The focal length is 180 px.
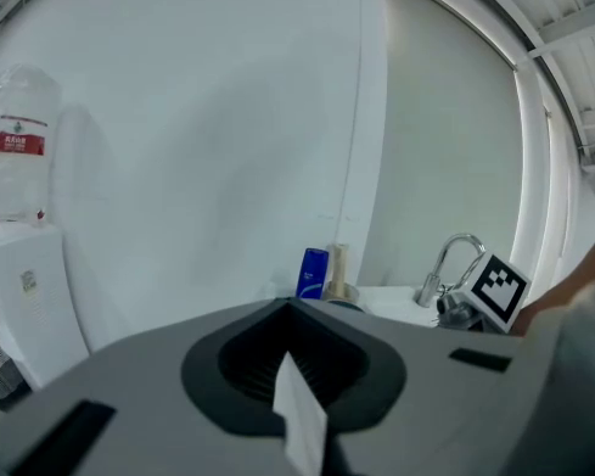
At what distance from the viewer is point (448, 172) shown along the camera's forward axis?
658 millimetres

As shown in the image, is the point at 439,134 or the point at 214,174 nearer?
the point at 214,174

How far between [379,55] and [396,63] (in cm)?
26.6

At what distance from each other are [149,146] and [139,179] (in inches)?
3.64

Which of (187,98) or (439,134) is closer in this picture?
(187,98)

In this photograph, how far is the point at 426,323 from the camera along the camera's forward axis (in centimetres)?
46.7

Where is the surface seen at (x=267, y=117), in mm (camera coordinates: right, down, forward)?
(-72, -295, 388)

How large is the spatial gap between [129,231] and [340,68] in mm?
751

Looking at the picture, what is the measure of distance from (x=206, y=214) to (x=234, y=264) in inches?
5.82

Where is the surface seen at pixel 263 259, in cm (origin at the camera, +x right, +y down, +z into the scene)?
(-8.8, 5.8, 47.3)

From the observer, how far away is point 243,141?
395 mm

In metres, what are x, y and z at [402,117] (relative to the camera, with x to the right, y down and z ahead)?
(0.417, -0.452, 0.571)

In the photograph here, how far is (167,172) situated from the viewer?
381mm

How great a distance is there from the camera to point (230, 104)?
36.5 cm

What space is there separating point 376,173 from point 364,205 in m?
0.094

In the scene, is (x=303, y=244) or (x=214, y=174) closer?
(x=214, y=174)

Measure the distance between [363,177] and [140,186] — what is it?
600 millimetres

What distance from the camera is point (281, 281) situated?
495 mm

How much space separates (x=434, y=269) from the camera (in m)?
0.512

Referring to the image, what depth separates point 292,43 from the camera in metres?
0.339

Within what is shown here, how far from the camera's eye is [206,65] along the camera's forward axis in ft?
1.057
